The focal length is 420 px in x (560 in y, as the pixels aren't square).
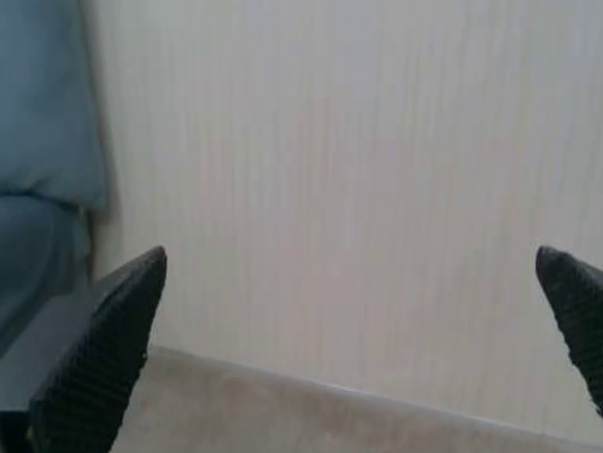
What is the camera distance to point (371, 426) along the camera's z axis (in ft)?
2.657

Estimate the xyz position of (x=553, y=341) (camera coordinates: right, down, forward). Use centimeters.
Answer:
(43.7, 14.9, 71.0)

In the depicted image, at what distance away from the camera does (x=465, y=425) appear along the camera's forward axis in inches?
31.50

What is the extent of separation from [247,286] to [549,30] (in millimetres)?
634

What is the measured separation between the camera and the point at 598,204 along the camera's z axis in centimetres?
63.5

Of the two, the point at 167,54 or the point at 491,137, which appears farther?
the point at 167,54

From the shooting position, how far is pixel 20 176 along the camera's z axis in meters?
0.855

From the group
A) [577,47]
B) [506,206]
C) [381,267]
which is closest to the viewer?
[577,47]

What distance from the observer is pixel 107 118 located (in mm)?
918

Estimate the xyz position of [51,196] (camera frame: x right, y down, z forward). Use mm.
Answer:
(-513, -45, 883)

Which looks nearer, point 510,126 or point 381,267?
point 510,126

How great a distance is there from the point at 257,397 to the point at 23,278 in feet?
1.588

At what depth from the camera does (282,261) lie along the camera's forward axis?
85.5 cm

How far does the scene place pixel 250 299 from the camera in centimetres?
90.6

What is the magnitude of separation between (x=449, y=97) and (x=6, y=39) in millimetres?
796

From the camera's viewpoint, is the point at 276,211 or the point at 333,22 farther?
the point at 276,211

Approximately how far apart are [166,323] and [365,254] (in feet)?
1.673

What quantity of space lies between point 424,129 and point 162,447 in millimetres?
624

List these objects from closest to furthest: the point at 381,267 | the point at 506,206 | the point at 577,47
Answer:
1. the point at 577,47
2. the point at 506,206
3. the point at 381,267

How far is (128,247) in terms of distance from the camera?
99.1cm

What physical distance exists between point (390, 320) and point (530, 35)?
0.425 m

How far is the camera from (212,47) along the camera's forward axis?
0.794 meters

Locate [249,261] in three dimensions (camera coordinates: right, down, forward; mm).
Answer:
(-108, 56, 883)
